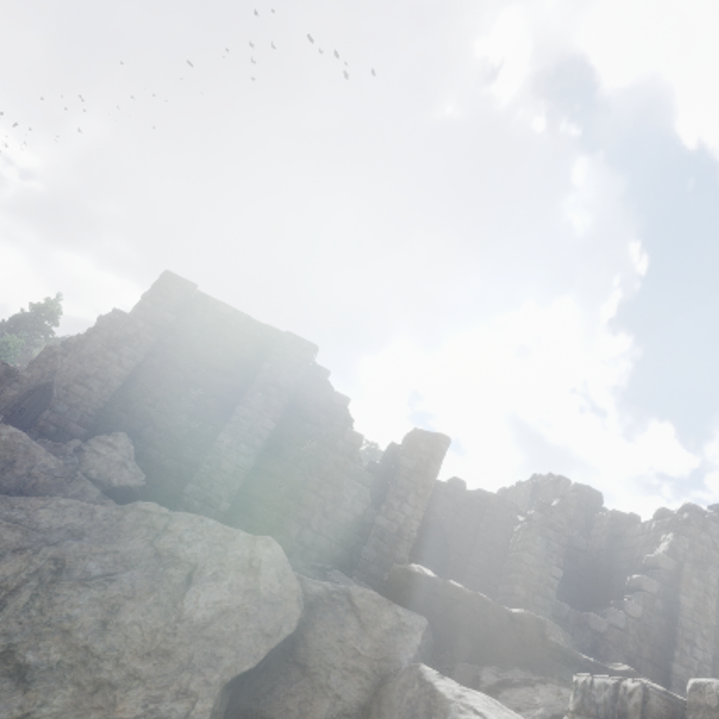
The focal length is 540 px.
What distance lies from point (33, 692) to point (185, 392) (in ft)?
30.5

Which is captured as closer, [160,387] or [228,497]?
[228,497]

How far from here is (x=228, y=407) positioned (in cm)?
1765

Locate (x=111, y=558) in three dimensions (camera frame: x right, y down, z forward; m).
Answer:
(-4.78, 3.82, 11.30)

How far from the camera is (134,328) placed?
18.0 metres

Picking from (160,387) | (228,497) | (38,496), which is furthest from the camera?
(160,387)

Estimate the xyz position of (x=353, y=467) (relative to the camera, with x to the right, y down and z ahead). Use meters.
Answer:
(-0.13, 3.37, 17.74)

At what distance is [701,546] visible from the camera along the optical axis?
18822 mm

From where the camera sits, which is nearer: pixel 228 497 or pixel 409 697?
pixel 409 697

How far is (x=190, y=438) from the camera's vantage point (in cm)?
1719

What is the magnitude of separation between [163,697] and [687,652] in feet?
51.3

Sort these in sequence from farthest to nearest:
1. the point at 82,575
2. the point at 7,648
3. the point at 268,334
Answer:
the point at 268,334 → the point at 82,575 → the point at 7,648

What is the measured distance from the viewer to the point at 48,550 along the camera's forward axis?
11.3m

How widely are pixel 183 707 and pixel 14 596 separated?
3.71 meters

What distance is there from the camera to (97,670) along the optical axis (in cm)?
971

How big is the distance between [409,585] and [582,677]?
312 inches

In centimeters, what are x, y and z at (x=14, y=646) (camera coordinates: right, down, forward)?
(-561, 466, 978)

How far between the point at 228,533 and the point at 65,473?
15.1ft

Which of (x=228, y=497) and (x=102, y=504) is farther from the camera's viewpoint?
(x=228, y=497)

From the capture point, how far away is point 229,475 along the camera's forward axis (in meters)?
16.6

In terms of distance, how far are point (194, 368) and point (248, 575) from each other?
330 inches

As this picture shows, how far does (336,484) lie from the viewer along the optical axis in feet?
57.2

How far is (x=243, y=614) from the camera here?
10.8m
